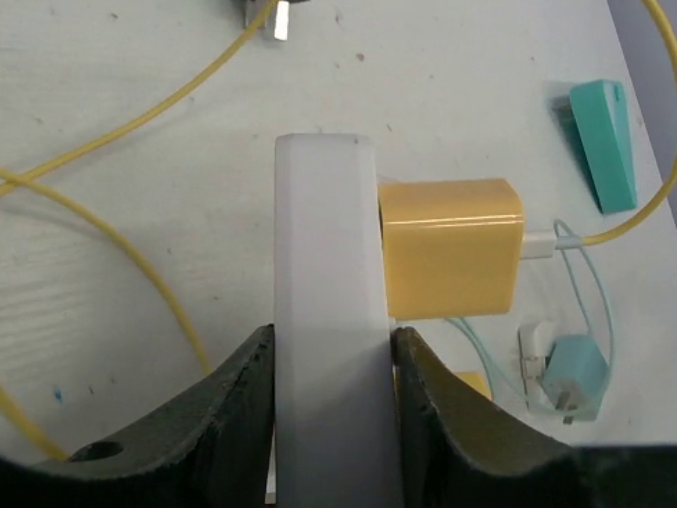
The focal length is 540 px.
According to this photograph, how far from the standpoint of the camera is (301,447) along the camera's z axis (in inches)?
5.01

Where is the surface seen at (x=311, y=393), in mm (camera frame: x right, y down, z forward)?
(-6, 33, 131)

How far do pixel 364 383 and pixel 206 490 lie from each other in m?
0.064

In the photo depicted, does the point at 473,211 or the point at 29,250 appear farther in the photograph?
the point at 29,250

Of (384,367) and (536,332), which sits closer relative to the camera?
(384,367)

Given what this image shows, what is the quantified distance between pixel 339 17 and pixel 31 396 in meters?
0.261

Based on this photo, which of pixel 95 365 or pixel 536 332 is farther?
pixel 536 332

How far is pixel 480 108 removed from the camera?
16.30 inches

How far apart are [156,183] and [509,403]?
0.264 metres

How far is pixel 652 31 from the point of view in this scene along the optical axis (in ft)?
2.327

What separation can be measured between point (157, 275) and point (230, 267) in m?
0.034

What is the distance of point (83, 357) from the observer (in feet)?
0.649

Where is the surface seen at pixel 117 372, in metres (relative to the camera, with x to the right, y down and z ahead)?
(-0.081, 0.044, 0.204)

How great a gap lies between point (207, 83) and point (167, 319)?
0.112 meters

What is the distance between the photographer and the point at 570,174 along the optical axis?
500 millimetres

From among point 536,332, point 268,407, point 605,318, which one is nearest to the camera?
point 268,407

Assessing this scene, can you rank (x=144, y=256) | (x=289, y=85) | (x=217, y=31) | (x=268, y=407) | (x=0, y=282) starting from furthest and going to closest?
(x=289, y=85) > (x=217, y=31) > (x=144, y=256) > (x=0, y=282) > (x=268, y=407)

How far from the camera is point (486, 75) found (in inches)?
17.03

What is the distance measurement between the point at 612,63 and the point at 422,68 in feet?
1.349

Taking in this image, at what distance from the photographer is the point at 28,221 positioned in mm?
195

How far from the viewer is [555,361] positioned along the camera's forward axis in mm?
357

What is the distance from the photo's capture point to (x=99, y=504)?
0.045 m

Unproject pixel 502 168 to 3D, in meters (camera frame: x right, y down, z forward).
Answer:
(0.130, -0.067, 0.418)
